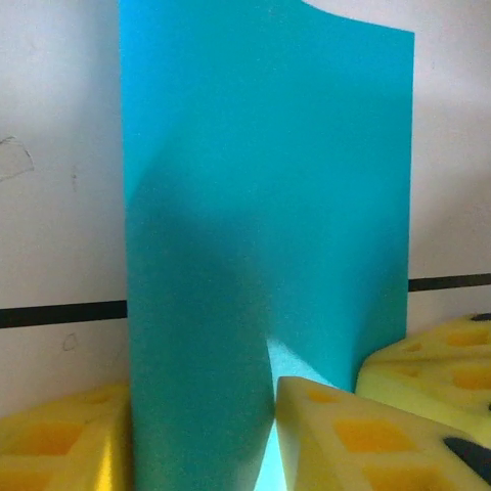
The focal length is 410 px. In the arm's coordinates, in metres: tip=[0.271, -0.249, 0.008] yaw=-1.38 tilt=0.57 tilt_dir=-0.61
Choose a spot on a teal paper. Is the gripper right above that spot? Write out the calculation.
Teal paper: at (267, 107)
Where the gripper would land: (206, 395)
Gap right in the image ≈ 0.012 m
Gap up in the image ≈ 0.065 m
Image right, in the arm's axes = (cos(yaw), sin(yaw)) = (cos(-1.38), sin(-1.38)) = (0.190, -0.982)
Image up, in the arm's axes = (-sin(yaw), cos(yaw)) = (0.982, 0.190)
Move = gap right · image right + gap up · image up = 0.012 · (0.190, -0.982) + 0.065 · (0.982, 0.190) = (0.066, 0.001) m
Goal = tip + move = (0.271, -0.249) + (0.066, 0.001) = (0.337, -0.248) m
Length of the move = √(0.066² + 0.001²) = 0.066 m
Lined up (within 0.02 m)? 0.066 ≥ 0.02, so no
